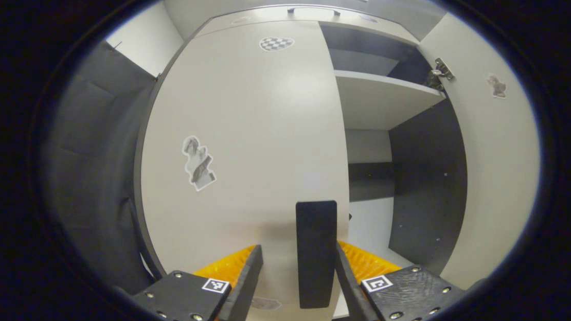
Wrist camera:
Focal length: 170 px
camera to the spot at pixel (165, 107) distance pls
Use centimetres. 18.7
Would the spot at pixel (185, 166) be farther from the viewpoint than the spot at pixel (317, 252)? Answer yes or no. Yes
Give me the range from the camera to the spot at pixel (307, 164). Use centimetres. 16.2
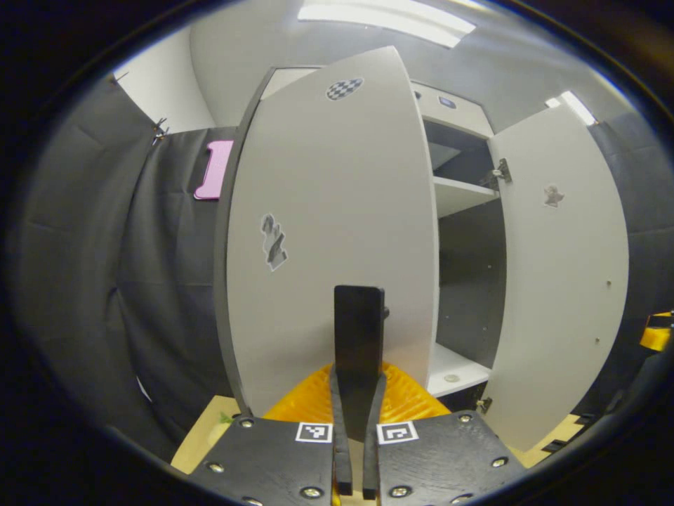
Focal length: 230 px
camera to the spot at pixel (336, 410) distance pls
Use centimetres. 7.0
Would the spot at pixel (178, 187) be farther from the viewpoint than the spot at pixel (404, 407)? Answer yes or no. Yes
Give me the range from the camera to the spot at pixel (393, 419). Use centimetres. 5.8
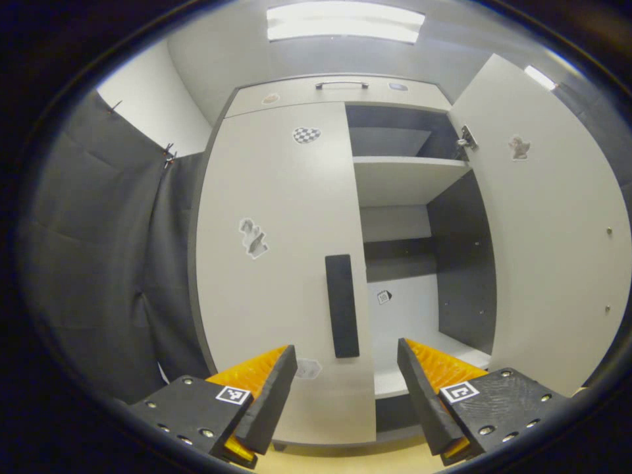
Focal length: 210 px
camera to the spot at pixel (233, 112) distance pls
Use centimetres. 38.3
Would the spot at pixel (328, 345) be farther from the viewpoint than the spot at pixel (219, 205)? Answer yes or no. No
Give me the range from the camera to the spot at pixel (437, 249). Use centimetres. 52.9
